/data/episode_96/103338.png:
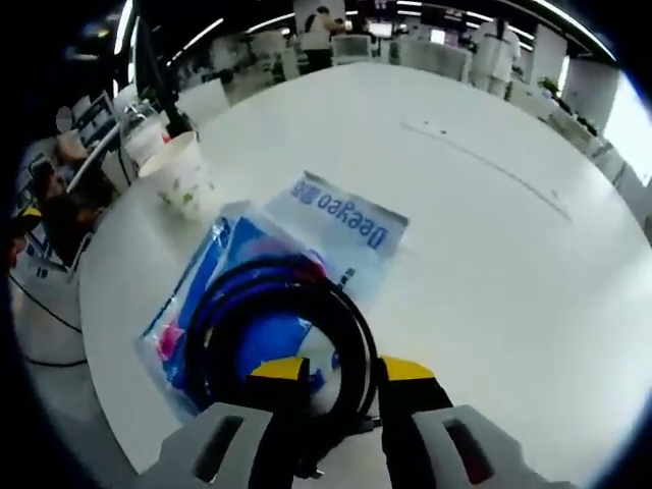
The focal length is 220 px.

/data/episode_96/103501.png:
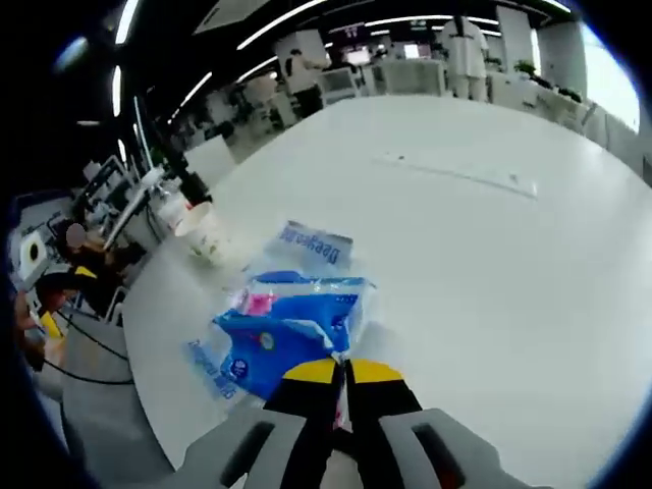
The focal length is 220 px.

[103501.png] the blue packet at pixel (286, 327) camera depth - 12 centimetres
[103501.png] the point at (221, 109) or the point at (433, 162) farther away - The point at (221, 109)
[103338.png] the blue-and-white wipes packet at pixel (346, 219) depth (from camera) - 15 centimetres
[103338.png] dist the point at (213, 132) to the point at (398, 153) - 36 centimetres
